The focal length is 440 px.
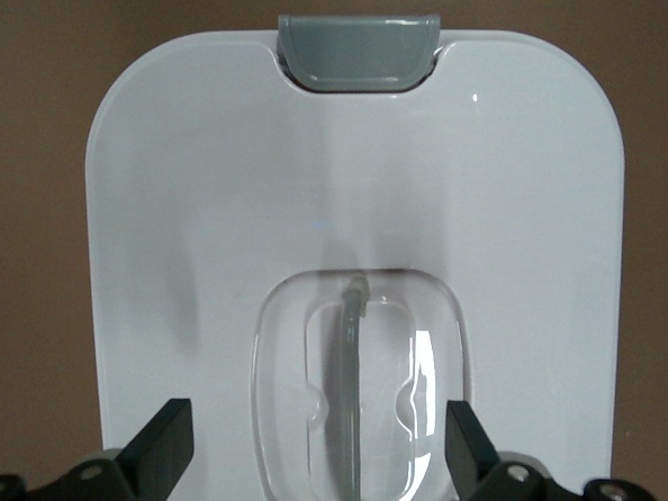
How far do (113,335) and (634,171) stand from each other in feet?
1.227

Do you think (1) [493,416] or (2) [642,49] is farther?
(2) [642,49]

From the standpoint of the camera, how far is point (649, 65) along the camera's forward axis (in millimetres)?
327

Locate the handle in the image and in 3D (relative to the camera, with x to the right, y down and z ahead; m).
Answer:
(351, 402), at (0.008, 0.069, 0.195)

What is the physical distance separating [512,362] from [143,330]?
6.47 inches

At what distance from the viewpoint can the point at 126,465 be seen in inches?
4.56

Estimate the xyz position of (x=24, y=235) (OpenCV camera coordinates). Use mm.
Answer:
(-236, -11, 336)

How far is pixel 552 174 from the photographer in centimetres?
18.3

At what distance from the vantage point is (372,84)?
176 mm

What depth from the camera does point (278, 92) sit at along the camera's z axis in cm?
17.9

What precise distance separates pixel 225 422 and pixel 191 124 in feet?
0.431

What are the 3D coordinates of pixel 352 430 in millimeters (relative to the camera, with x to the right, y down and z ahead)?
(9, 82, 197)

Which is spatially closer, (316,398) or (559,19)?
(316,398)

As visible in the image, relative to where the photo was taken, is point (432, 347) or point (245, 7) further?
point (245, 7)

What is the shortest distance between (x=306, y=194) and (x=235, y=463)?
12.7 centimetres

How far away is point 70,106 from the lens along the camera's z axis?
0.329 metres

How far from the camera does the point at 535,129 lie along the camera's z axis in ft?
0.594

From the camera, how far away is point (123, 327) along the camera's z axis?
192 millimetres
